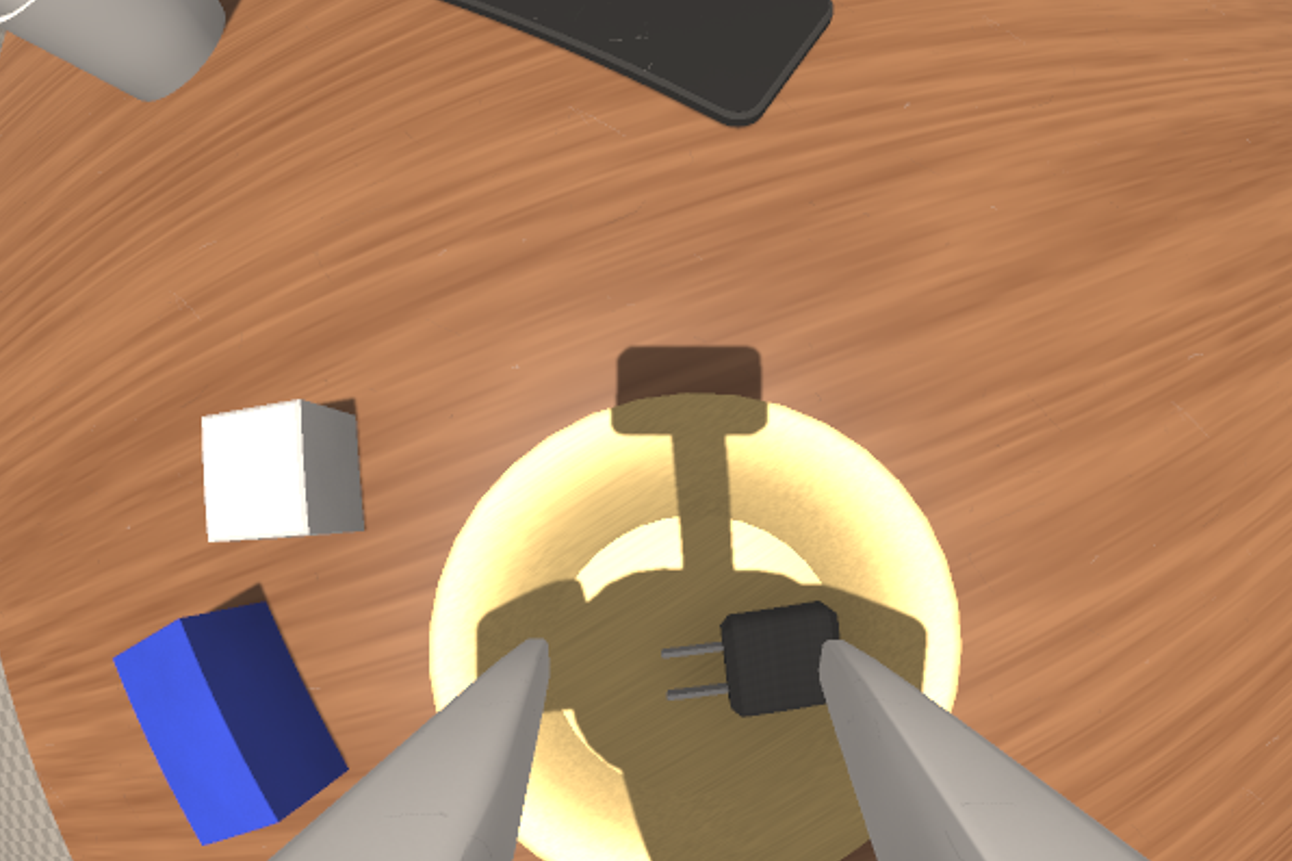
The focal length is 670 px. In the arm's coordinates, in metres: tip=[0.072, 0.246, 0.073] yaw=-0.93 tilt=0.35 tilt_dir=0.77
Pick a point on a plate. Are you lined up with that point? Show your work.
Plate: pixel (666, 571)
Going straight down, the gripper lands at: (684, 623)
Gap right in the image: about -0.006 m
Gap up in the image: about 0.016 m
Image right, in the arm's axes = (cos(yaw), sin(yaw)) = (cos(-0.93), sin(-0.93)) = (0.598, -0.802)
Image up, in the arm's axes = (-sin(yaw), cos(yaw)) = (0.802, 0.598)
Move = gap right * image right + gap up * image up = -0.006 * (0.598, -0.802) + 0.016 * (0.802, 0.598) = (0.009, 0.014) m
Goal = tip + move = (0.072, 0.246) + (0.009, 0.014) = (0.081, 0.260) m
Distance to move = sqrt(0.009^2 + 0.014^2) = 0.017 m
Lined up (within 0.02 m)? 0.017 < 0.02, so yes
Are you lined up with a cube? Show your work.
Cube: pixel (280, 471)
Going straight down, the gripper lands at: (684, 623)
Gap right in the image: about -0.115 m
Gap up in the image: about 0.040 m
Image right, in the arm's axes = (cos(yaw), sin(yaw)) = (cos(-0.93), sin(-0.93)) = (0.598, -0.802)
Image up, in the arm's axes = (-sin(yaw), cos(yaw)) = (0.802, 0.598)
Move = gap right * image right + gap up * image up = -0.115 * (0.598, -0.802) + 0.040 * (0.802, 0.598) = (-0.037, 0.116) m
Goal = tip + move = (0.072, 0.246) + (-0.037, 0.116) = (0.035, 0.362) m
Distance to move = sqrt((-0.037)^2 + 0.116^2) = 0.122 m
Lined up (within 0.02 m)? 0.122 >= 0.02, so no
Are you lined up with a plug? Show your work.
Plug: pixel (768, 658)
Going straight down, the gripper lands at: (684, 623)
Gap right in the image: about 0.022 m
Gap up in the image: about -0.007 m
Image right, in the arm's axes = (cos(yaw), sin(yaw)) = (cos(-0.93), sin(-0.93)) = (0.598, -0.802)
Image up, in the arm's axes = (-sin(yaw), cos(yaw)) = (0.802, 0.598)
Move = gap right * image right + gap up * image up = 0.022 * (0.598, -0.802) + (-0.007) * (0.802, 0.598) = (0.008, -0.022) m
Goal = tip + move = (0.072, 0.246) + (0.008, -0.022) = (0.080, 0.224) m
Distance to move = sqrt(0.008^2 + (-0.022)^2) = 0.023 m
Lined up (within 0.02 m)? 0.023 >= 0.02, so no
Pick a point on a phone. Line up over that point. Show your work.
Phone: pixel (638, 3)
Going straight down, the gripper lands at: (684, 623)
Gap right in the image: about -0.018 m
Gap up in the image: about 0.218 m
Image right, in the arm's axes = (cos(yaw), sin(yaw)) = (cos(-0.93), sin(-0.93)) = (0.598, -0.802)
Image up, in the arm's axes = (-sin(yaw), cos(yaw)) = (0.802, 0.598)
Move = gap right * image right + gap up * image up = -0.018 * (0.598, -0.802) + 0.218 * (0.802, 0.598) = (0.164, 0.145) m
Goal = tip + move = (0.072, 0.246) + (0.164, 0.145) = (0.236, 0.391) m
Distance to move = sqrt(0.164^2 + 0.145^2) = 0.219 m
Lined up already (within 0.02 m)? 0.219 >= 0.02, so no
